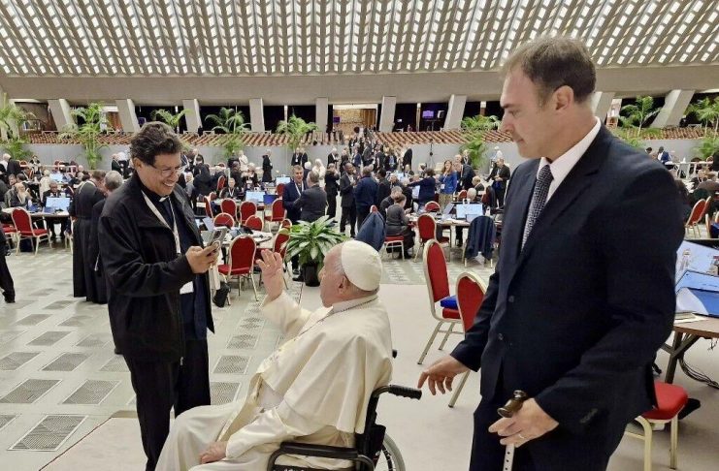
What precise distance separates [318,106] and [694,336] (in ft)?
89.3

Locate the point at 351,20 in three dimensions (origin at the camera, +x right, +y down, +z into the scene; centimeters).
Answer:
(-39, -1069, 2350)

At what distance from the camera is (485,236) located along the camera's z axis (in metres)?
8.32

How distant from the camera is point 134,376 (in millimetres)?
2123

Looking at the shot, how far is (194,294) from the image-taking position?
2.33 metres

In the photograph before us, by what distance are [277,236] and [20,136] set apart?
78.4 feet

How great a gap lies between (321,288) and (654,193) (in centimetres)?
123

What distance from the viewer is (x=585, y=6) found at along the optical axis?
23.0 metres

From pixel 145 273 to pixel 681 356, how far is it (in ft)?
12.9

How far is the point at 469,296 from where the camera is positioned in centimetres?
310

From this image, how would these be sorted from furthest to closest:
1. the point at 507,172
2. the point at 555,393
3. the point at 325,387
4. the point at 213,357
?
the point at 507,172, the point at 213,357, the point at 325,387, the point at 555,393

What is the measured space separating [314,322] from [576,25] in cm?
2719

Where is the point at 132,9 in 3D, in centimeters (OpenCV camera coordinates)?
(-1084, -1082, 2256)

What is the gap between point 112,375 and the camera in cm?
393

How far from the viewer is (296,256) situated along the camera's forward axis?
685cm

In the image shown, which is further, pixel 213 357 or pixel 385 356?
pixel 213 357

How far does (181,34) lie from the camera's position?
23891 mm

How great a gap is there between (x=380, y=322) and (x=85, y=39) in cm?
2815

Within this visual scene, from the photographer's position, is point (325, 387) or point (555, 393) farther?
point (325, 387)

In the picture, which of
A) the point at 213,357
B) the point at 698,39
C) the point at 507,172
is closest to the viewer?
the point at 213,357

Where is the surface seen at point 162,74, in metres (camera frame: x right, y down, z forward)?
(-11.10, -9.10, 26.62)

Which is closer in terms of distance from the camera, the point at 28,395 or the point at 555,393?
the point at 555,393

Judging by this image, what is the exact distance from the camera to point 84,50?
24.7 meters
